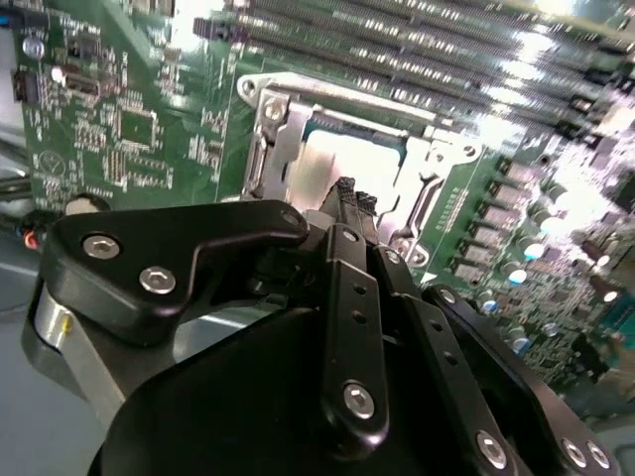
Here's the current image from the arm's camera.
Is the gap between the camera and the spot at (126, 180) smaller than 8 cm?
no
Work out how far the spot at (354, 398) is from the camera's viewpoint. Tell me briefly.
Roughly 6.2 cm.
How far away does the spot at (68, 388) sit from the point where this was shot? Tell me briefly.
Approximately 7.6 cm.
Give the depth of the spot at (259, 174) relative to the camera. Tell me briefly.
17.0 cm or so.
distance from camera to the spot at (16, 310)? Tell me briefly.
Depth: 18.0 cm.
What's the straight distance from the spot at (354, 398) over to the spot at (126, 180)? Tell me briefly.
~16.2 cm
